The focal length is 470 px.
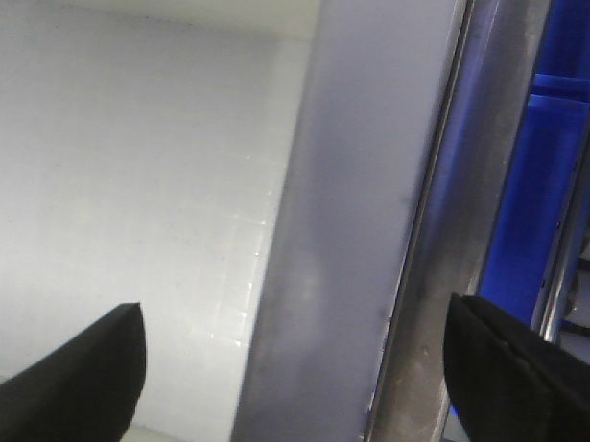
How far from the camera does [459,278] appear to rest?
24.8 centimetres

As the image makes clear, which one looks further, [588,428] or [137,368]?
[137,368]

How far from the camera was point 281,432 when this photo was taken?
132 mm

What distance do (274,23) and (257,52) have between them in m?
0.034

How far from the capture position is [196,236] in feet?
0.967

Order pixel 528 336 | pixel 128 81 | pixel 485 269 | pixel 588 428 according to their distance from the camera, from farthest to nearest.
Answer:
pixel 128 81 > pixel 485 269 > pixel 528 336 > pixel 588 428

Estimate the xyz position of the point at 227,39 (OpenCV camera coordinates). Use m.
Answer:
(-0.040, -0.108, 0.282)

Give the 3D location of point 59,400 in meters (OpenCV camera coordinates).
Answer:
(-0.037, 0.028, 0.076)

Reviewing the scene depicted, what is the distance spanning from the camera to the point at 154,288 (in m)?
0.302

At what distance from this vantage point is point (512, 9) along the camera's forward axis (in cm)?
23.9

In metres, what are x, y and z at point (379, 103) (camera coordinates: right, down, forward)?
(0.022, -0.031, 0.125)

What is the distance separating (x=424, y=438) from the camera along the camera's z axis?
0.253 meters

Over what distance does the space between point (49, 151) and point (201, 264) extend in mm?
128

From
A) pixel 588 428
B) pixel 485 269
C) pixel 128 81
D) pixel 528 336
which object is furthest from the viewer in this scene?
pixel 128 81

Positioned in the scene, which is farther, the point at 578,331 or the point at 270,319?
the point at 578,331

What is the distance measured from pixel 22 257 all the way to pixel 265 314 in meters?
0.262

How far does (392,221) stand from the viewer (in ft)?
0.413

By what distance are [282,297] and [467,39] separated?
188mm

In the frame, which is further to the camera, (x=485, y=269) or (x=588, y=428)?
(x=485, y=269)

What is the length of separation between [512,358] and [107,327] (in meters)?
0.081

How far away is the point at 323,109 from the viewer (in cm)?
12.9

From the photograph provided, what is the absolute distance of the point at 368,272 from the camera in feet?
0.419

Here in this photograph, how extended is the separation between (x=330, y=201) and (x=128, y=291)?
218 millimetres
